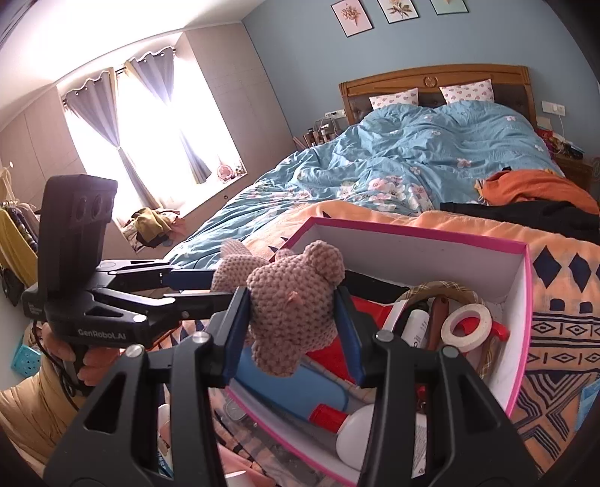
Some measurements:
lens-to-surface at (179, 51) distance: 1.78 meters
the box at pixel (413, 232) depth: 0.23 meters
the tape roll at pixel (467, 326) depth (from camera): 0.18 meters
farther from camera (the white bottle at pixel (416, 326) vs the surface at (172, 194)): the surface at (172, 194)
